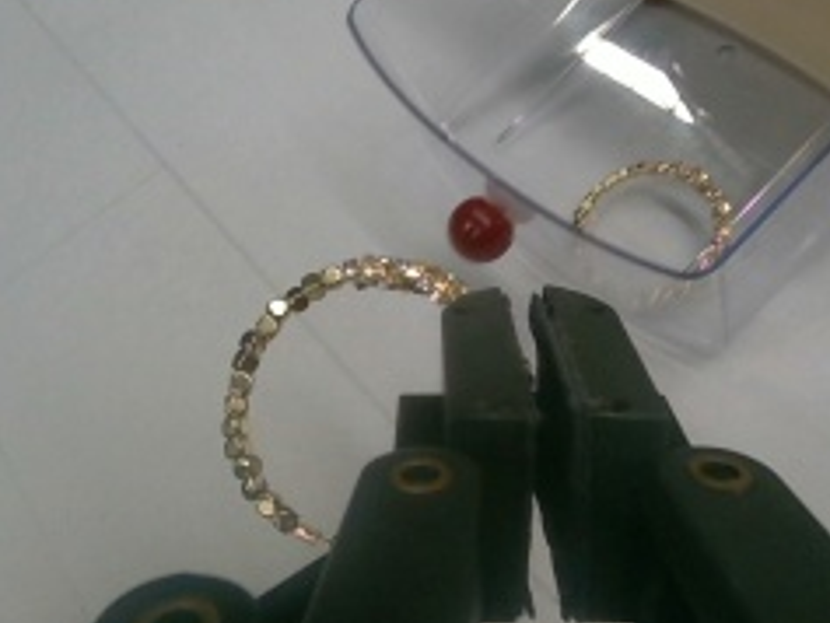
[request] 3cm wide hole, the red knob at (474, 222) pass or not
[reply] Yes
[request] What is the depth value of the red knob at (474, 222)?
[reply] Depth: 19.2cm.
